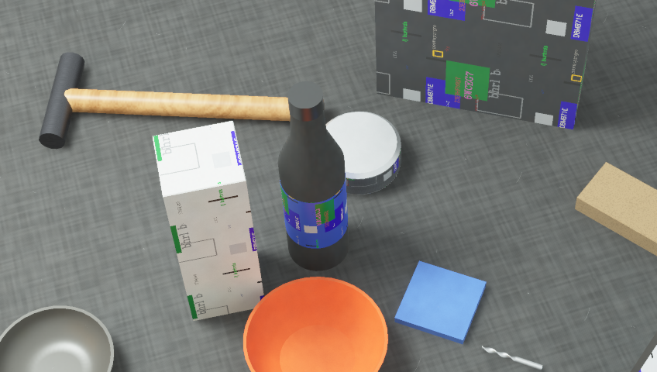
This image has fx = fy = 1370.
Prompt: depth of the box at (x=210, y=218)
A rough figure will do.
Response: About 1.2 meters.

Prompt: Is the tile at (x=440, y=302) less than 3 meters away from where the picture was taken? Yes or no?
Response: Yes.

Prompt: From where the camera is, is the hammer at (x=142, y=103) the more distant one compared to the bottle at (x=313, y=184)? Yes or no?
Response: Yes.

